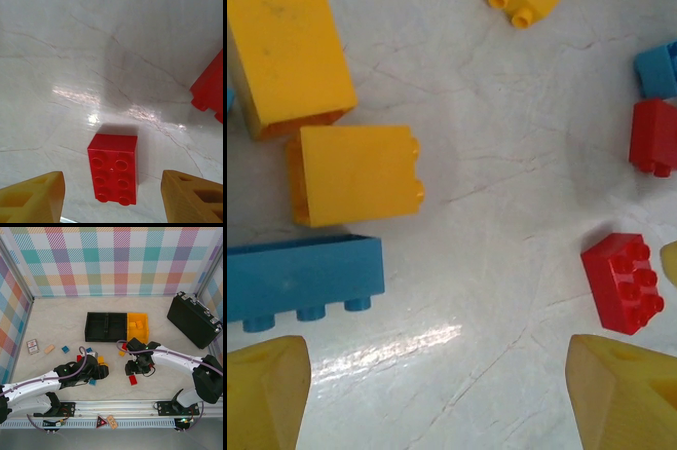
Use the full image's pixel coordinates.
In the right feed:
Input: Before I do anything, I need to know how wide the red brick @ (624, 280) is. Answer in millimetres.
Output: around 36 mm
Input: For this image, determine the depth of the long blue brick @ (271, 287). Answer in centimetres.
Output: around 11.9 cm
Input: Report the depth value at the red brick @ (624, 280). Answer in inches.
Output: around 8.6 in
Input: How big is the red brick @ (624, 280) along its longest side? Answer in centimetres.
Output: around 5.5 cm
